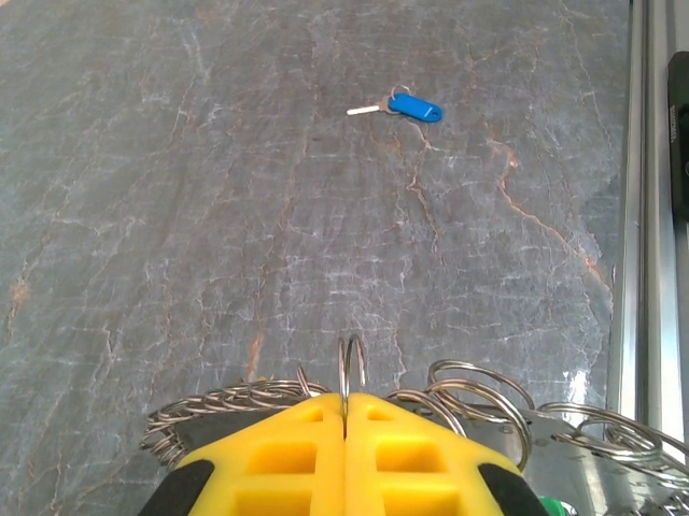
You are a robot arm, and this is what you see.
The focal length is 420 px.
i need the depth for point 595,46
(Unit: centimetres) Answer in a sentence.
The distance from the camera to point 595,46 is 40.4 cm.
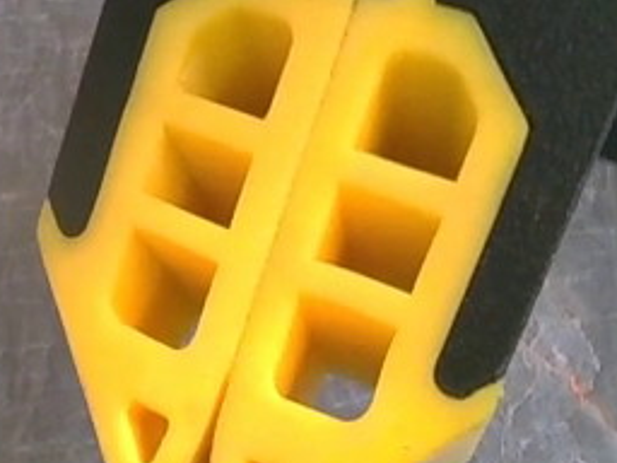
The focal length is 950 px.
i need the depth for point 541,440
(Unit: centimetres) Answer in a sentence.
The distance from the camera to point 541,440 is 28.9 cm.
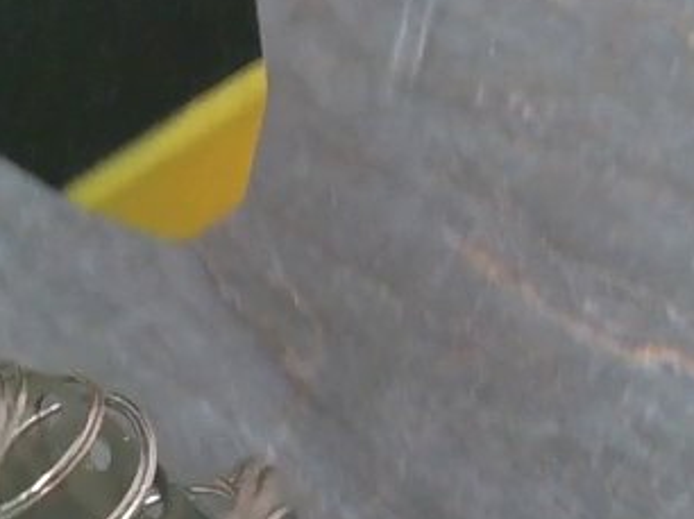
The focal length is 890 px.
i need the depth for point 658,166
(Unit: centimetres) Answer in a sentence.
The distance from the camera to point 658,166 is 45.0 cm.
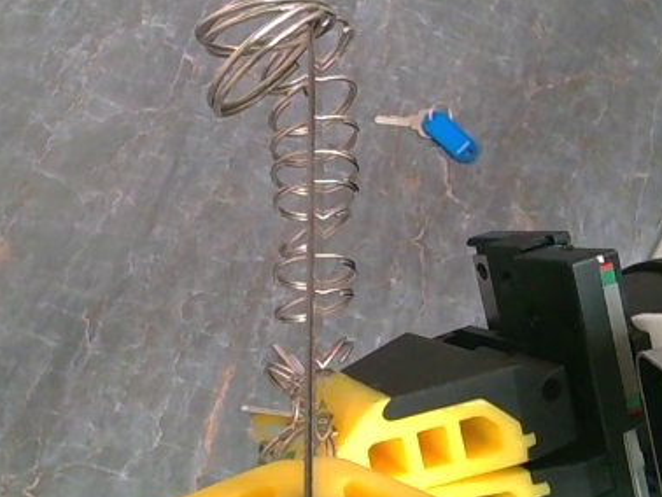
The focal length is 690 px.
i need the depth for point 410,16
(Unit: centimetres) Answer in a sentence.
The distance from the camera to point 410,16 is 56.2 cm.
